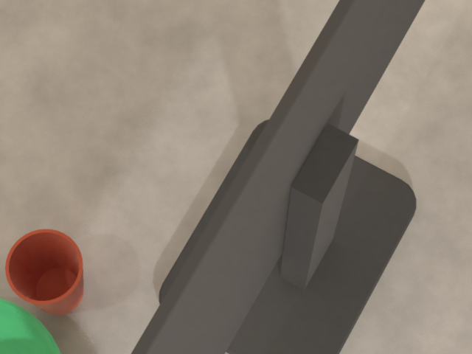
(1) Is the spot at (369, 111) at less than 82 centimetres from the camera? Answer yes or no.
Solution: No
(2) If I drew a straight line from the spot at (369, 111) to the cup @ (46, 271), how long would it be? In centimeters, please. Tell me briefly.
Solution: I'd say 33.9 centimetres.
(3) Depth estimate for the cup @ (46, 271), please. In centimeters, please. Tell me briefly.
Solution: Estimated at 116.0 centimetres.
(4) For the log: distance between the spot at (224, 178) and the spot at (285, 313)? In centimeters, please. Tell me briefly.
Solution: Looks like 13.9 centimetres.
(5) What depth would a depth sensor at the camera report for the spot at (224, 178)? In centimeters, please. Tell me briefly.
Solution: 118.4 centimetres from the camera.
